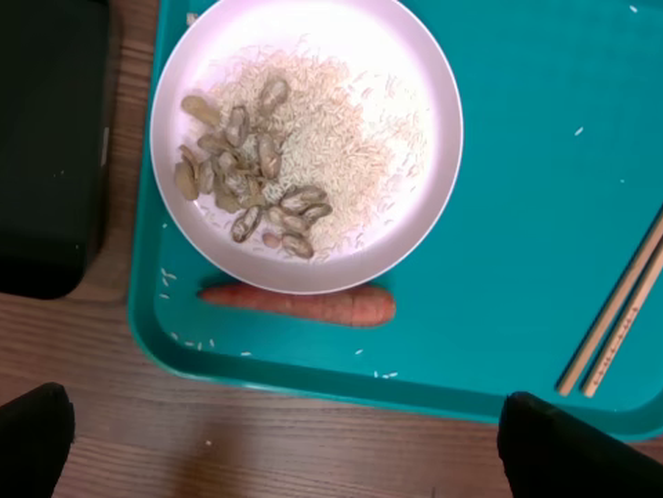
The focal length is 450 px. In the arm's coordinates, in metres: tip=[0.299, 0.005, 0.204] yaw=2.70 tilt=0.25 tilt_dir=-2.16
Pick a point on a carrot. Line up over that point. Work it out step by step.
Carrot: at (361, 306)
Where the gripper would land: (273, 237)
Gap right in the image ≈ 0.056 m
Gap up in the image ≈ -0.042 m
Image right, in the arm's axes = (cos(yaw), sin(yaw)) = (cos(2.70), sin(2.70)) = (-0.904, 0.427)
Image up, in the arm's axes = (-sin(yaw), cos(yaw)) = (-0.427, -0.904)
Move = gap right × image right + gap up × image up = 0.056 × (-0.904, 0.427) + (-0.042) × (-0.427, -0.904) = (-0.033, 0.062) m
Goal = tip + move = (0.299, 0.005) + (-0.033, 0.062) = (0.266, 0.067) m
Distance to move = √((-0.033)² + 0.062²) = 0.070 m
Lined up before the move (within 0.02 m)? 0.070 ≥ 0.02, so no
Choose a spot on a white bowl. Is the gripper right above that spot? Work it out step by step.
White bowl: at (366, 32)
Where the gripper would land: (273, 237)
Gap right in the image ≈ 0.055 m
Gap up in the image ≈ 0.125 m
Image right, in the arm's axes = (cos(yaw), sin(yaw)) = (cos(2.70), sin(2.70)) = (-0.904, 0.427)
Image up, in the arm's axes = (-sin(yaw), cos(yaw)) = (-0.427, -0.904)
Move = gap right × image right + gap up × image up = 0.055 × (-0.904, 0.427) + 0.125 × (-0.427, -0.904) = (-0.103, -0.090) m
Goal = tip + move = (0.299, 0.005) + (-0.103, -0.090) = (0.196, -0.085) m
Distance to move = √((-0.103)² + (-0.090)²) = 0.137 m
Lined up (within 0.02 m)? 0.137 ≥ 0.02, so no
